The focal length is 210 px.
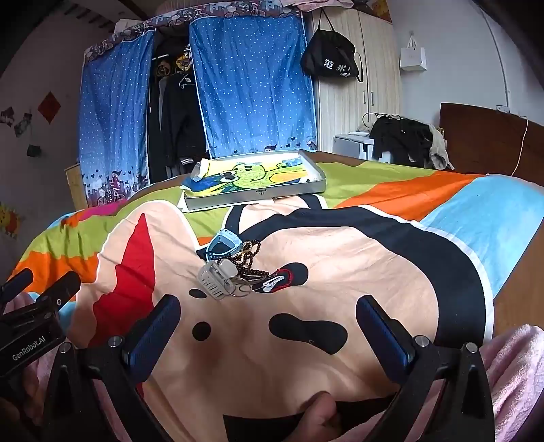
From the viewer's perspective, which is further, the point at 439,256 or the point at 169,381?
the point at 439,256

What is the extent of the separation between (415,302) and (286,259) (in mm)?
239

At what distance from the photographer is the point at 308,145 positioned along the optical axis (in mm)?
1142

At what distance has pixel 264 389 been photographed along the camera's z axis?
17.7 cm

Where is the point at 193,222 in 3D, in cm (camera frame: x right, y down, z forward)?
(-17.5, -3.2, 46.3)

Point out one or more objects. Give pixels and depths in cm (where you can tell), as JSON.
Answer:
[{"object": "light-blue watch", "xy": [222, 244], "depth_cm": 43.5}, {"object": "white cupboard", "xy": [357, 85], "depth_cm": 101.1}, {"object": "red-and-white hair clip", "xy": [273, 281], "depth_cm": 34.7}, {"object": "brown bead bracelet", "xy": [250, 257]}, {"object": "wooden headboard", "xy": [493, 136]}, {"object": "shallow silver tray", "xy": [258, 196], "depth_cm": 47.9}]

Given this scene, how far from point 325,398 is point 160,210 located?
51.8 cm

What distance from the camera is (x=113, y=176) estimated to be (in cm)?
108.1

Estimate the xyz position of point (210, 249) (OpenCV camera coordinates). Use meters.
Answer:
(-0.118, 0.027, 0.415)

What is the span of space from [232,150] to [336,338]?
115.7 centimetres

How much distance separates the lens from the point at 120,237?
42.4cm

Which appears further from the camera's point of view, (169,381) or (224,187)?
(224,187)

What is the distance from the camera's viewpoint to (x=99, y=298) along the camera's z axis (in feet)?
0.866

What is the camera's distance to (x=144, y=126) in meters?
0.977

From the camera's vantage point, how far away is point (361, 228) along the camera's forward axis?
37.6 centimetres

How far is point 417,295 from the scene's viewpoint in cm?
20.6

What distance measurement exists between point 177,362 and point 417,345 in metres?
0.246

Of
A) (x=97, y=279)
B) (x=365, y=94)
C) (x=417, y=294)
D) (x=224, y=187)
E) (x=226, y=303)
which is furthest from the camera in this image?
(x=365, y=94)
